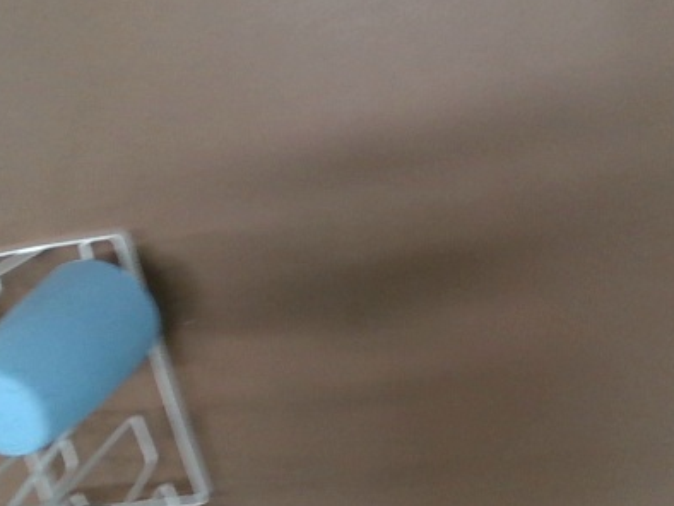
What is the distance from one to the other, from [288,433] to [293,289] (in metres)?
0.118

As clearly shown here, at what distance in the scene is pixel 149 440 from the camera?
1.691 ft

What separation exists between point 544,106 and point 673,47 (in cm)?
7.9

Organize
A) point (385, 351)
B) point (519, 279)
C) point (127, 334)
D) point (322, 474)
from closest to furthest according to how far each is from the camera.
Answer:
point (127, 334), point (519, 279), point (385, 351), point (322, 474)

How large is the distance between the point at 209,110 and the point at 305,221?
0.094m

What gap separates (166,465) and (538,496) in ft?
0.948

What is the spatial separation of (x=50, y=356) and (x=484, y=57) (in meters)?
0.298

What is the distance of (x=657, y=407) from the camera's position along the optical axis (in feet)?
1.499

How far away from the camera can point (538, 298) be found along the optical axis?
17.39 inches

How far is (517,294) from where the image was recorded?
443 millimetres

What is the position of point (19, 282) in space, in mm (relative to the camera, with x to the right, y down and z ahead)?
(-230, 22, 486)

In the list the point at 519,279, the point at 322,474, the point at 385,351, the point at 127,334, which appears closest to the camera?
the point at 127,334

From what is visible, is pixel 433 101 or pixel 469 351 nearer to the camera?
pixel 433 101

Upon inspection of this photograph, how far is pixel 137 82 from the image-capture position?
428mm

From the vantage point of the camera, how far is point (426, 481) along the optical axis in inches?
19.67

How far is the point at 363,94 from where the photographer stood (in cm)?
41.3

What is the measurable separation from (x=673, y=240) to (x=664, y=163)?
51 mm

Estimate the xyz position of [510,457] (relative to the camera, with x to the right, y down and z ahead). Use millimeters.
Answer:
(129, 152, 484)

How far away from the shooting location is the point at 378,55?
15.92 inches

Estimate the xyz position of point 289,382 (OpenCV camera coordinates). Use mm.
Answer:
(-34, 95, 485)

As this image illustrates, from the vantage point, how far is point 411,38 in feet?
1.309

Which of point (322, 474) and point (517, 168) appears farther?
point (322, 474)
